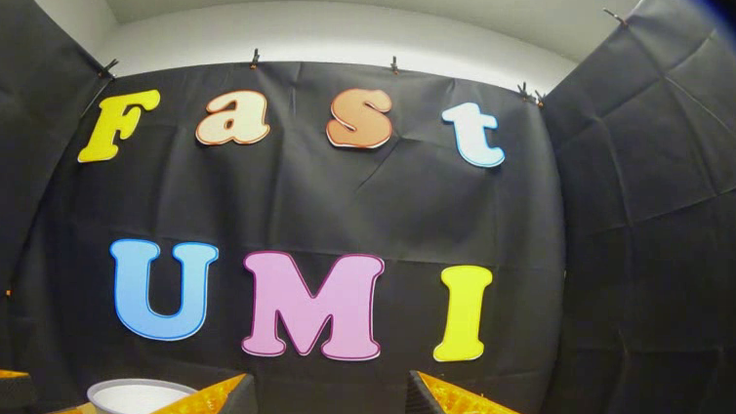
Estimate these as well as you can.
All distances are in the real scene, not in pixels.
Operator: what is distance between the spot at (x=433, y=208) and the spot at (x=260, y=143)
Answer in a sentence.
Robot: The distance of the spot at (x=433, y=208) from the spot at (x=260, y=143) is about 499 millimetres.
Operator: Give me the range from the camera to the spot at (x=320, y=63). Answer in a sentence.
Robot: The spot at (x=320, y=63) is at a depth of 969 millimetres.
Operator: Estimate, in the real 3D scene, the distance from the spot at (x=291, y=346) to the spot at (x=320, y=63). Answer in a sentence.
Robot: The segment joining the spot at (x=291, y=346) and the spot at (x=320, y=63) has a length of 986 millimetres.
Operator: depth of the spot at (x=121, y=188)
Answer in a sentence.
Robot: The z-distance from the camera to the spot at (x=121, y=188) is 642 millimetres.
